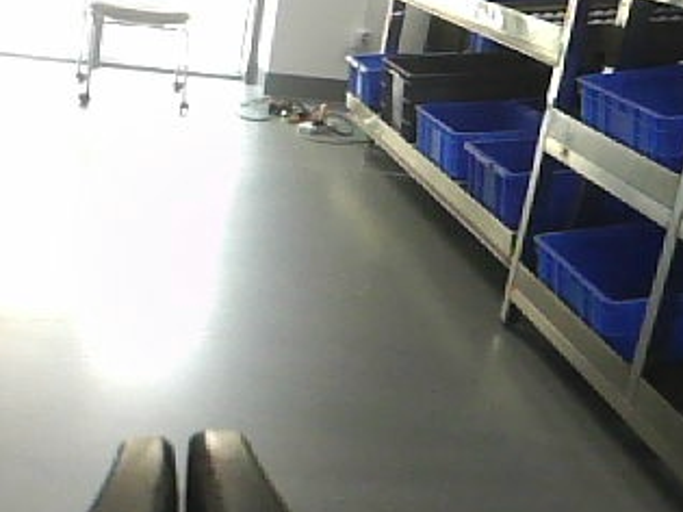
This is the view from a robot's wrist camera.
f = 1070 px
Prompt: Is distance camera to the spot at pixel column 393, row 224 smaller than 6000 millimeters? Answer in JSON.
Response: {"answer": true}

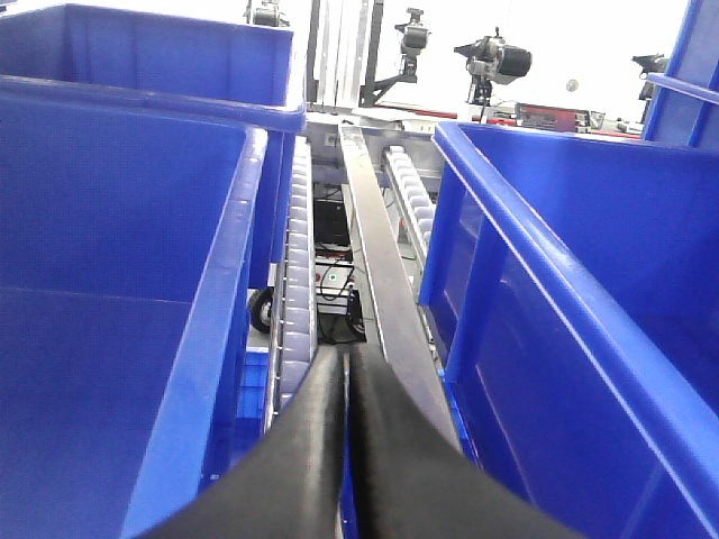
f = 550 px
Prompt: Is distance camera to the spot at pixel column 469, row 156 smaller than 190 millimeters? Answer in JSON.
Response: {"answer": false}

